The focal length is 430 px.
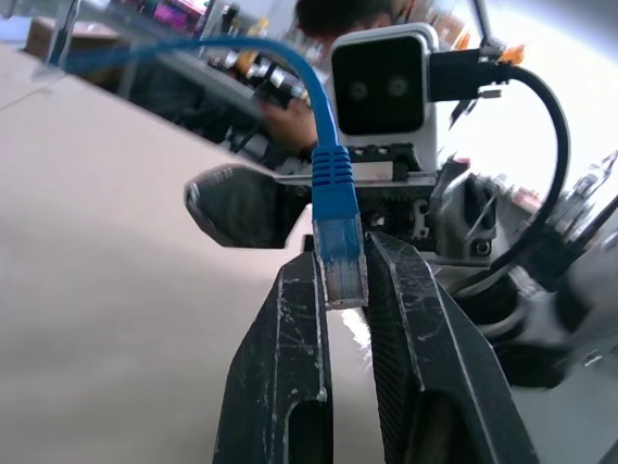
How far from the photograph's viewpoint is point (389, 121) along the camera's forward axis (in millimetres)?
182

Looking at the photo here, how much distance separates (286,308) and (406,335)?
20 mm

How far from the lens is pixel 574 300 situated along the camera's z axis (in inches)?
11.82

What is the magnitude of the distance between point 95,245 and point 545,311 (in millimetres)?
324

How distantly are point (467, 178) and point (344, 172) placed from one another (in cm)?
7.1

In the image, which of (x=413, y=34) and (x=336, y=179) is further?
(x=413, y=34)

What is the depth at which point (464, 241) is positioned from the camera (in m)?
0.149

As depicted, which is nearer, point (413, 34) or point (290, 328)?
point (290, 328)

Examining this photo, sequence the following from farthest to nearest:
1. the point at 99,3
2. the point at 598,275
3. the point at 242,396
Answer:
the point at 99,3 > the point at 598,275 > the point at 242,396

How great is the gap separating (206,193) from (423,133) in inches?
3.69

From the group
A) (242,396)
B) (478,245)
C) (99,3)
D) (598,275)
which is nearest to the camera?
(242,396)

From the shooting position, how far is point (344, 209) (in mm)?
96

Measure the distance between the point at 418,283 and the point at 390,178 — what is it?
9.3 cm

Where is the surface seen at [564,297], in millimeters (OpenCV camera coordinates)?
(183, 47, 307)

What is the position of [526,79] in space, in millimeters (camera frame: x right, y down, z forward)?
(85, -60, 169)

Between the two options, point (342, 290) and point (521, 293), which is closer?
point (342, 290)

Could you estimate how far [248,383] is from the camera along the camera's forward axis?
0.200 ft

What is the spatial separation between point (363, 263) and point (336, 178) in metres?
0.023

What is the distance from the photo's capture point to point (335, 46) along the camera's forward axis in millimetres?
178

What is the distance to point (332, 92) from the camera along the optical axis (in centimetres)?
18.5

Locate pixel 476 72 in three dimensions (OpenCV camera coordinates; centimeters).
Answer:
(6.7, -6.4, 17.3)

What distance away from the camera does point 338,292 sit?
9.0 cm

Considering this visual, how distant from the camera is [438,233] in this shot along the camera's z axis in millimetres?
153
